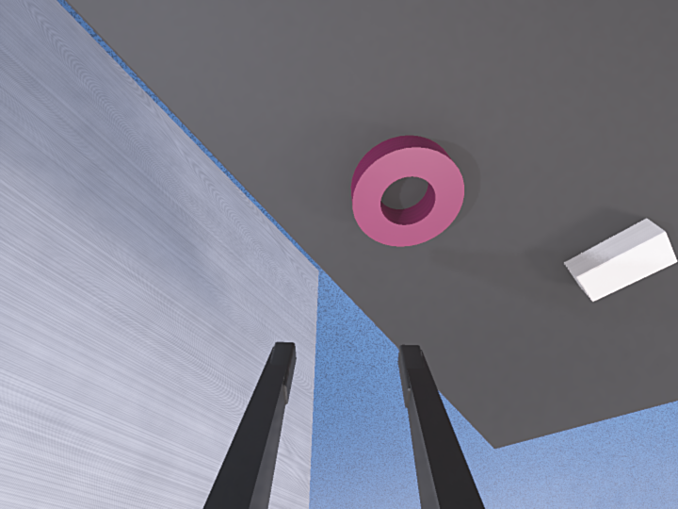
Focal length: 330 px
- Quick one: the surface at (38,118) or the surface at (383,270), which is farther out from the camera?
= surface at (38,118)
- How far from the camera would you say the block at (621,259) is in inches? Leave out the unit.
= 8.9
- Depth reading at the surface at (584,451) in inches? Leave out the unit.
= 76.7
